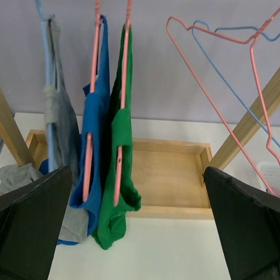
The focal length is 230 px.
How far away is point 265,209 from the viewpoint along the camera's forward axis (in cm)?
7.9

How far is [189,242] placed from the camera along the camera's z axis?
0.602m

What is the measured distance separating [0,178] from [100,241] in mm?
288

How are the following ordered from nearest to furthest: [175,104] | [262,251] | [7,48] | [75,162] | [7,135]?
[262,251], [75,162], [7,135], [7,48], [175,104]

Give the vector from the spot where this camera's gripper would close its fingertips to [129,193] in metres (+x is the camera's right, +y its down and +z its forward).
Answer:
(-0.019, 0.074, 0.249)

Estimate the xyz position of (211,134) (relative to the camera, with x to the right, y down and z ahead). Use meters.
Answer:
(0.268, -0.021, 0.841)

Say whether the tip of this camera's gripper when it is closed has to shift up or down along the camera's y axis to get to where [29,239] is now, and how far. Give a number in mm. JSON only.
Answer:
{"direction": "down", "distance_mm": 20}

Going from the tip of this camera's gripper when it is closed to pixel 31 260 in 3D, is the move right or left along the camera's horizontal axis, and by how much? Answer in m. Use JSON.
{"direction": "left", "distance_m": 0.046}

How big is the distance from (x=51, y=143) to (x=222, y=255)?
21.57 inches

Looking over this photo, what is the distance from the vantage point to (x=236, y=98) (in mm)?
777

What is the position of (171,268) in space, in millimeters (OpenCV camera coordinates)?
(79, 322, 558)

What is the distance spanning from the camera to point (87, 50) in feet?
1.991

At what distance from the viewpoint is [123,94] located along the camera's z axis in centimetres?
27.8

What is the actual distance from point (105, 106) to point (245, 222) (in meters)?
0.290

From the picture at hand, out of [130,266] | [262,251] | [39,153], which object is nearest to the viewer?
[262,251]

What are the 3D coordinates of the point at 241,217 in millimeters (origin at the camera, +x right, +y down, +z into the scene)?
(44, 34, 97)

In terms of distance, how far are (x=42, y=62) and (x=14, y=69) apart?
0.090m

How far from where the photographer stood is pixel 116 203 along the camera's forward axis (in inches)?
10.26

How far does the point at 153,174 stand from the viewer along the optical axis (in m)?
0.704

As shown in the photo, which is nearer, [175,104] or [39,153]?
[39,153]

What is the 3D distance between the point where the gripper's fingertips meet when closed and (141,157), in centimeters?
58.7

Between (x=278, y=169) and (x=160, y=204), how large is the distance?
14.63 inches

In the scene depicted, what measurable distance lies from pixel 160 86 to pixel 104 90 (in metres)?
0.410

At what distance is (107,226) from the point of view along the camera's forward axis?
507 mm

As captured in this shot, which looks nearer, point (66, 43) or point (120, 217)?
point (120, 217)

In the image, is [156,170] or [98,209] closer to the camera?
[98,209]

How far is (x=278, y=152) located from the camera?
2.735 feet
